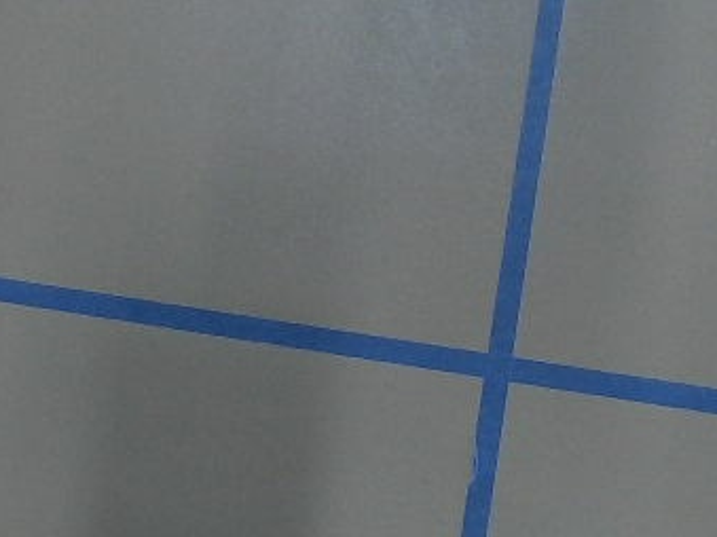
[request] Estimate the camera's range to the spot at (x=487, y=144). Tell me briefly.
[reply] The distance from the camera to the spot at (x=487, y=144) is 16.0 in.
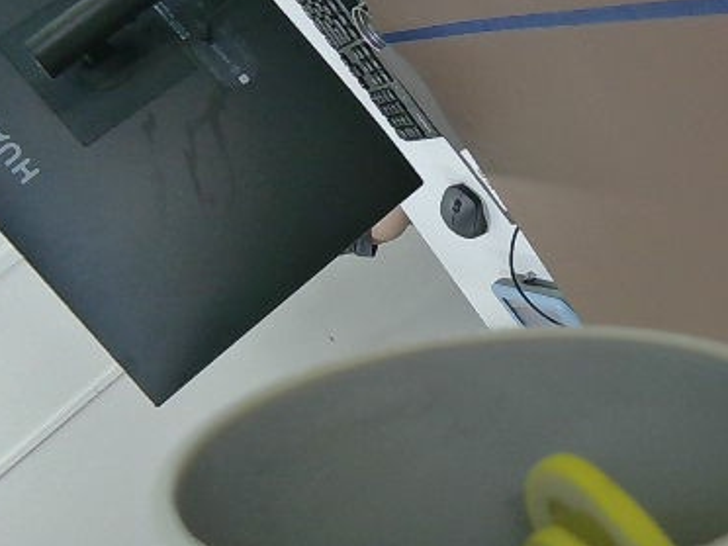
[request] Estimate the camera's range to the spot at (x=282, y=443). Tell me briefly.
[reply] The distance from the camera to the spot at (x=282, y=443) is 5.5 in.
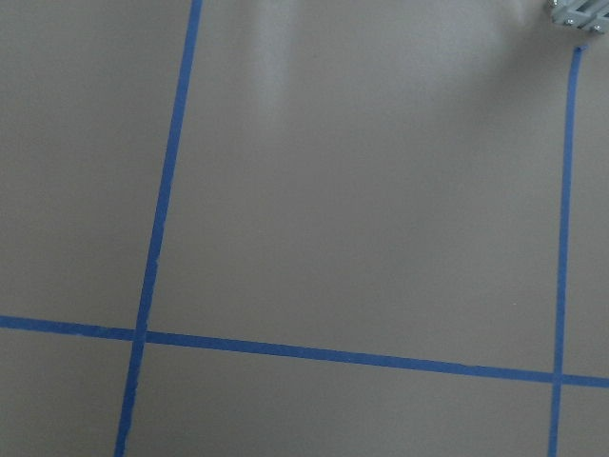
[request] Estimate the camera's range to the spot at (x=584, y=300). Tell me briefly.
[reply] The distance from the camera to the spot at (x=584, y=300) is 17.6 in.
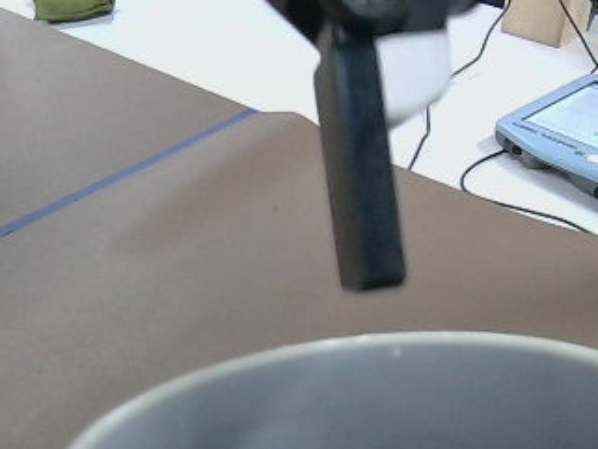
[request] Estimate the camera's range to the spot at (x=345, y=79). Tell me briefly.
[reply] The distance from the camera to the spot at (x=345, y=79) is 5.2 in.
